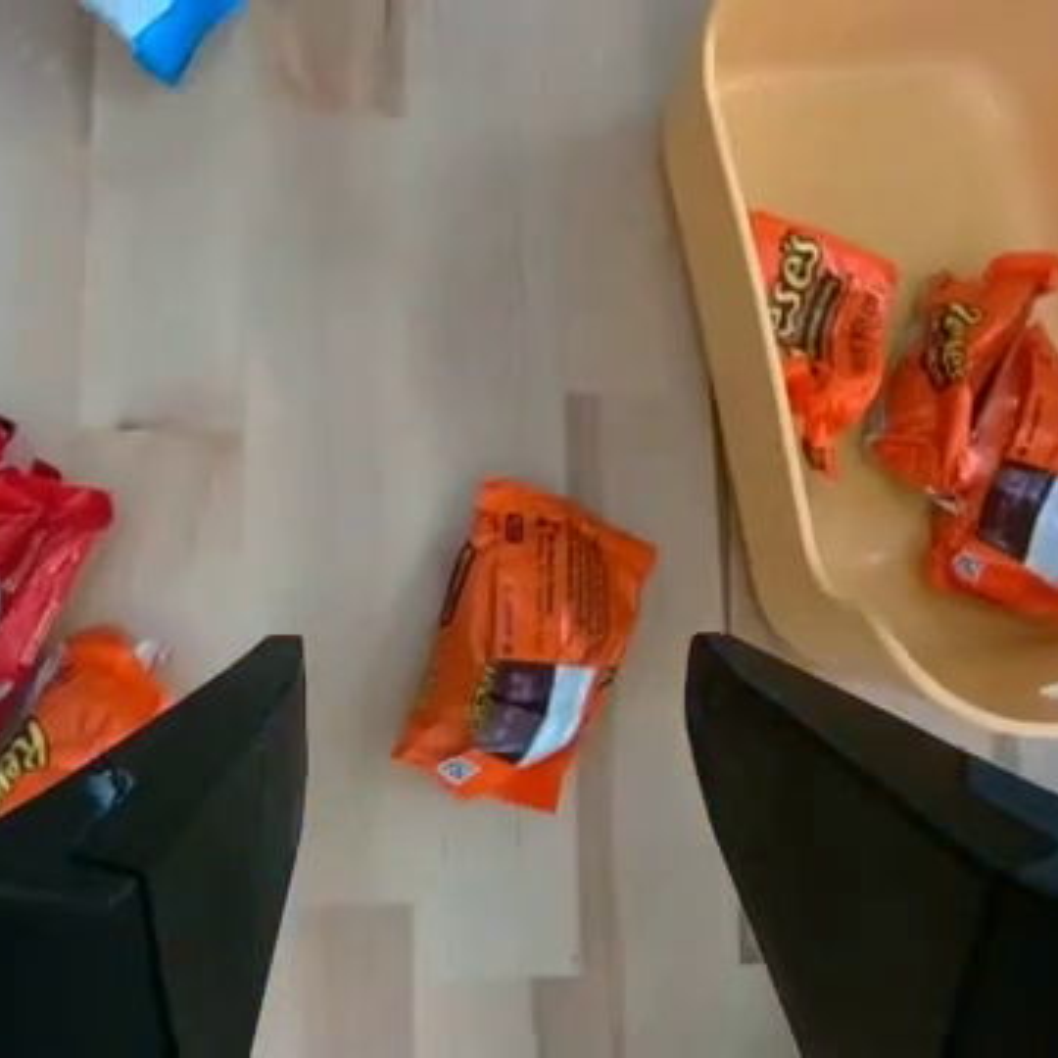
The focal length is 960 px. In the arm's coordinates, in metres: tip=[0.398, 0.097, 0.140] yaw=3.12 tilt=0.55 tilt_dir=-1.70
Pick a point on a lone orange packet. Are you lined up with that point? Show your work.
Lone orange packet: pixel (521, 639)
Spot straight below the gripper: (438, 694)
Offset right in the image: about 0.021 m
Offset up in the image: about 0.013 m
Image right, in the arm's axes = (cos(yaw), sin(yaw)) = (cos(3.12), sin(3.12)) = (-1.000, 0.022)
Image up, in the arm's axes = (-sin(yaw), cos(yaw)) = (-0.022, -1.000)
Move = offset right * image right + offset up * image up = 0.021 * (-1.000, 0.022) + 0.013 * (-0.022, -1.000) = (-0.021, -0.013) m
Target = tip + move = (0.398, 0.097) + (-0.021, -0.013) = (0.377, 0.084) m
Length of the move = sqrt((-0.021)^2 + (-0.013)^2) = 0.025 m
Lined up (within 0.02 m)? 0.025 >= 0.02, so no
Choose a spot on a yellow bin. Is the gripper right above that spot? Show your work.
Yellow bin: pixel (1027, 177)
Spot straight below the gripper: (438, 694)
Offset right in the image: about 0.182 m
Offset up in the image: about 0.157 m
Image right, in the arm's axes = (cos(yaw), sin(yaw)) = (cos(3.12), sin(3.12)) = (-1.000, 0.022)
Image up, in the arm's axes = (-sin(yaw), cos(yaw)) = (-0.022, -1.000)
Move = offset right * image right + offset up * image up = 0.182 * (-1.000, 0.022) + 0.157 * (-0.022, -1.000) = (-0.185, -0.153) m
Target = tip + move = (0.398, 0.097) + (-0.185, -0.153) = (0.213, -0.056) m
Length of the move = sqrt((-0.185)^2 + (-0.153)^2) = 0.240 m
Lined up (within 0.02 m)? 0.240 >= 0.02, so no
